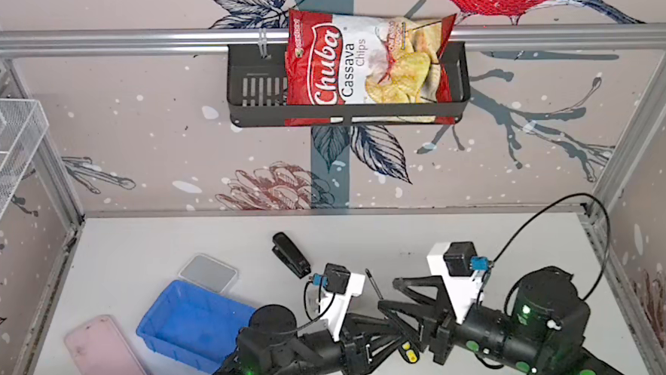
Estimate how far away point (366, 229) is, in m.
1.24
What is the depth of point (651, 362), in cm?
101.7
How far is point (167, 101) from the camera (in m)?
1.06
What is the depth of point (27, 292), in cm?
114.1
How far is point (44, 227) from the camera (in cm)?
116.9
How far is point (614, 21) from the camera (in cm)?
94.7
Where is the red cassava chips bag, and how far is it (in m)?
(331, 58), 0.890 m
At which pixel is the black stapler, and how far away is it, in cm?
(297, 264), 110.7 cm
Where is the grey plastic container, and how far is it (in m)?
(207, 271), 1.112 m
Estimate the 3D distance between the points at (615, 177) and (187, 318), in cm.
95.3
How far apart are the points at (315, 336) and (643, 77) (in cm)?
82.0
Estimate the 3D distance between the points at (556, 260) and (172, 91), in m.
0.86
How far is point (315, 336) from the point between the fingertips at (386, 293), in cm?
10.8
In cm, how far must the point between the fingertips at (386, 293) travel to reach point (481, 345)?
13.7
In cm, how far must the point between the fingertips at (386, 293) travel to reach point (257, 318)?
17.7
